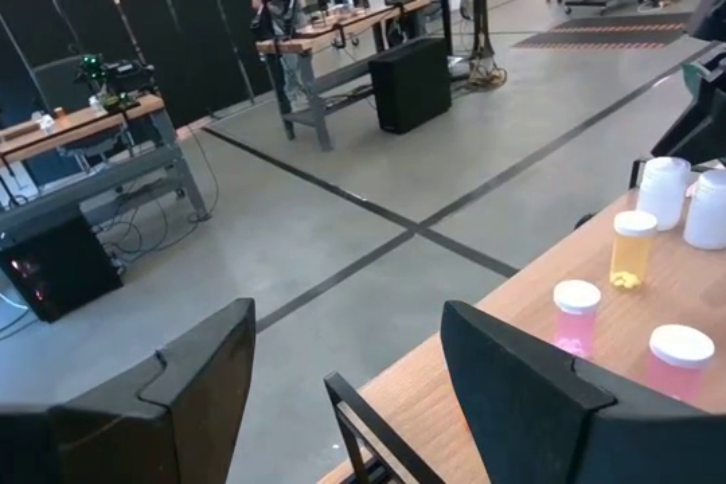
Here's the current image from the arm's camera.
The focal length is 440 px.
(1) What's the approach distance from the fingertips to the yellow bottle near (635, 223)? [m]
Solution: 0.219 m.
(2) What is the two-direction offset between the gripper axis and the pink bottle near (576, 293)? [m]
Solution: Right: 0.158 m, down: 0.070 m.
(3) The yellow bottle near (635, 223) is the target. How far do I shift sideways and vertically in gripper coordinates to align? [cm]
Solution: Right: 23.1 cm, down: 4.1 cm.
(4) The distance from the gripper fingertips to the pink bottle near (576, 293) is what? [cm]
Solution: 23.5 cm.
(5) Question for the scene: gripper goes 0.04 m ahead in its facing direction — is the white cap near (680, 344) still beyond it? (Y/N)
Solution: Y.
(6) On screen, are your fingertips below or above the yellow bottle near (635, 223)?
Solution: Below.
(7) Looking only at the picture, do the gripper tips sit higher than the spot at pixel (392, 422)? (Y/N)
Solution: Y.
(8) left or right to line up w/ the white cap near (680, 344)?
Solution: Right.
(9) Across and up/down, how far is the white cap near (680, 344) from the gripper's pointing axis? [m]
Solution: Right: 0.186 m, down: 0.074 m.
